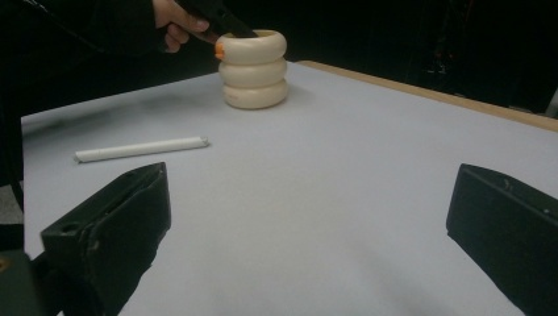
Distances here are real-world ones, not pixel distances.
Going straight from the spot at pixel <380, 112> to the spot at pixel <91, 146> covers 38.2 cm.
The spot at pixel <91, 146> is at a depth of 35.2 cm.
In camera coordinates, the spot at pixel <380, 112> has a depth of 40.2 cm.
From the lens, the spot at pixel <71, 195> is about 27.0 cm away.
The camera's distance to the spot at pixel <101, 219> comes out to 6.1 cm.
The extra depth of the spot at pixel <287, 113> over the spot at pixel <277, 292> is 23.3 cm.
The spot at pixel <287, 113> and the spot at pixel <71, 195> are 27.0 cm apart.
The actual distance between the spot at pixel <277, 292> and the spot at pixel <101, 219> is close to 14.1 cm.
